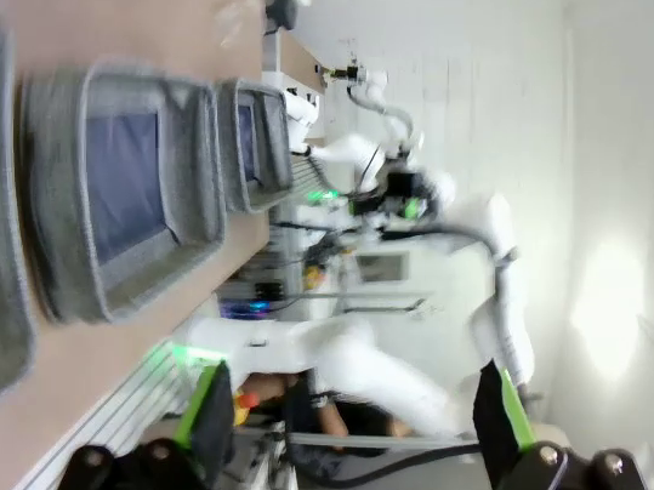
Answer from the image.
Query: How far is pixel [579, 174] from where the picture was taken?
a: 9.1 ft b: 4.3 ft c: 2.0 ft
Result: a
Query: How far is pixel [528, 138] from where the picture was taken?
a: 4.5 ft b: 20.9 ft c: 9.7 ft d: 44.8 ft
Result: c
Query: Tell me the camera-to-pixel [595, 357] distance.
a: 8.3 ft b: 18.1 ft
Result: a
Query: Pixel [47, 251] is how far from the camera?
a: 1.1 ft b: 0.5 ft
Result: a
